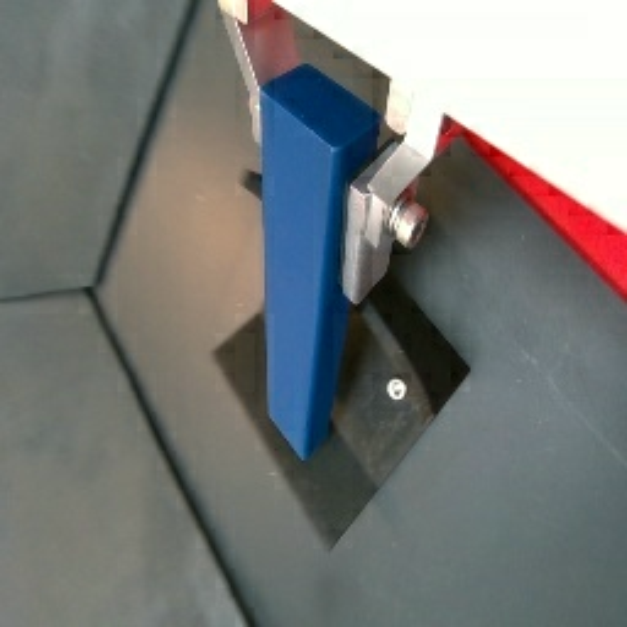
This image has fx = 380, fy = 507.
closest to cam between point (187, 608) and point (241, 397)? Point (241, 397) sits closer.
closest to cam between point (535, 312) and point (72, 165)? Point (535, 312) sits closer.
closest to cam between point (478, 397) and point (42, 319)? Point (478, 397) sits closer.
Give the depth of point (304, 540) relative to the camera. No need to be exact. Its depth is about 271 mm.
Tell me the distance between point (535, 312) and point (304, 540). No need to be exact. The distance is about 187 mm.
